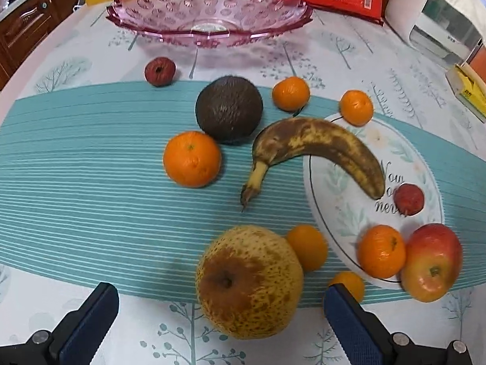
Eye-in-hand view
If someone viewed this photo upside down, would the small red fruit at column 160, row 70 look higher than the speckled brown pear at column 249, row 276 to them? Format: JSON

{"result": "no"}

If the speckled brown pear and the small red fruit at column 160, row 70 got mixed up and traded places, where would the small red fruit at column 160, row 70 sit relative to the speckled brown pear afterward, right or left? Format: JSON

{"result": "right"}

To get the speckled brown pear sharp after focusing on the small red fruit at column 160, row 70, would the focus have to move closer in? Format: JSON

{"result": "yes"}

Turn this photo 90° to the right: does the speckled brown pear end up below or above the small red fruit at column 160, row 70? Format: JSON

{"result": "below"}

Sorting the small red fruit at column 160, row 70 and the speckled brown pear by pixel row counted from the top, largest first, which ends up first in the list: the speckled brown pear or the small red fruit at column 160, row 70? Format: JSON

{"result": "the speckled brown pear"}

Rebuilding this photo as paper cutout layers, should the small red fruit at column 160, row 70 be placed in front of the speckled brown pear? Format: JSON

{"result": "no"}

